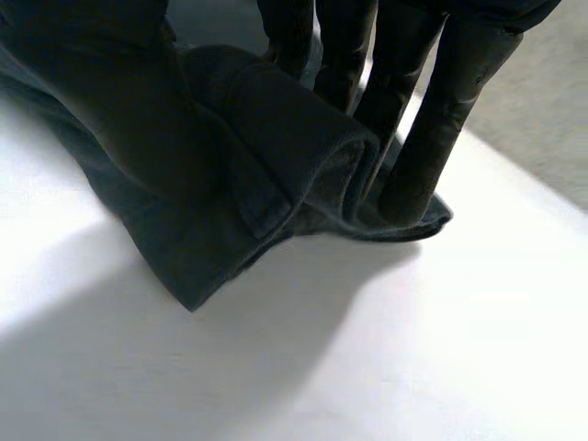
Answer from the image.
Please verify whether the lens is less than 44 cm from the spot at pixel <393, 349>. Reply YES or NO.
YES
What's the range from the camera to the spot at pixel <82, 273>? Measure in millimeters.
231
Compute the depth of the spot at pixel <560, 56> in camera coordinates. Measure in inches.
19
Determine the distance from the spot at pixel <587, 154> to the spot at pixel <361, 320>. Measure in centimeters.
44
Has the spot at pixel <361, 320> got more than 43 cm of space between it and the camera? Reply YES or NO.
NO
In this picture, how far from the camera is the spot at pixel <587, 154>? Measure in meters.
0.49
